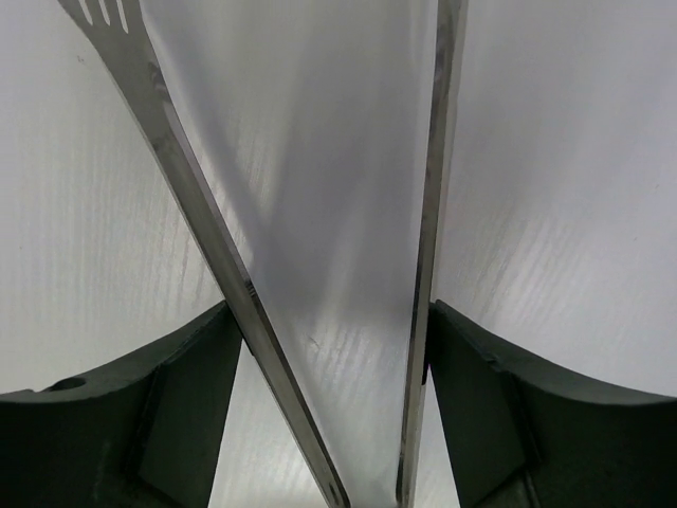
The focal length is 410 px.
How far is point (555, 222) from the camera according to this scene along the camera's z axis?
13.6 centimetres

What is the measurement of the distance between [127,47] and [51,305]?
0.097 m

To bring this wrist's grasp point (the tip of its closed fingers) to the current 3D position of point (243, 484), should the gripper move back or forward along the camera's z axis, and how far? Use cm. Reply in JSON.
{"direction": "forward", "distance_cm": 2.8}

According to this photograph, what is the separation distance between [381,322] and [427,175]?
0.054m

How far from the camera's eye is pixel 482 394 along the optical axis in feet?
0.303

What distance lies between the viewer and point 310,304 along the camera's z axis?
148 millimetres

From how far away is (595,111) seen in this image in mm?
125

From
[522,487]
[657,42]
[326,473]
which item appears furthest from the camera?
[326,473]

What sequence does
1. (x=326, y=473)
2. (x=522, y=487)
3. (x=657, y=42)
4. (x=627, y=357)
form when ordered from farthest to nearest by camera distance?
(x=326, y=473)
(x=627, y=357)
(x=657, y=42)
(x=522, y=487)

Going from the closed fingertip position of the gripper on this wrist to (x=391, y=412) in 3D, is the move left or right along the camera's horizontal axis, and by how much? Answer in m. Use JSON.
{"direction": "right", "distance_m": 0.022}

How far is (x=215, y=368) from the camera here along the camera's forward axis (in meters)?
0.115

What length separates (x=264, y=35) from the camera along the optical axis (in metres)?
0.121

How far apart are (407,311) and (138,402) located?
9.6cm

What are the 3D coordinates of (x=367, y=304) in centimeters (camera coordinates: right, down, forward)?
(1.0, 1.7, 14.7)

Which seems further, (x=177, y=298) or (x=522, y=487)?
(x=177, y=298)

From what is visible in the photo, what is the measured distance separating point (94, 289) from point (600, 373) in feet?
0.624

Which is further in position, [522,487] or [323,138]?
[323,138]

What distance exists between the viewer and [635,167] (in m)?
0.129

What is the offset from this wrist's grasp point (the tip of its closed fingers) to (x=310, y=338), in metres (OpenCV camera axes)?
(-0.009, 0.010, 0.003)

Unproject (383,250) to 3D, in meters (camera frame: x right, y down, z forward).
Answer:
(0.015, -0.003, 0.141)

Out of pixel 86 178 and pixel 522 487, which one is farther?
pixel 86 178

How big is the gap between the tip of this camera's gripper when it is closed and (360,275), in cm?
1.7

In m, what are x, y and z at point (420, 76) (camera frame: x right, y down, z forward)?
(0.024, -0.054, 0.123)

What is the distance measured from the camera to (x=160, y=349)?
96mm

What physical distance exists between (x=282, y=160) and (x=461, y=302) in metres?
0.079

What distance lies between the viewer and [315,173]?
133 mm

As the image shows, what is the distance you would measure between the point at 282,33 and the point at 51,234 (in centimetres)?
10.5
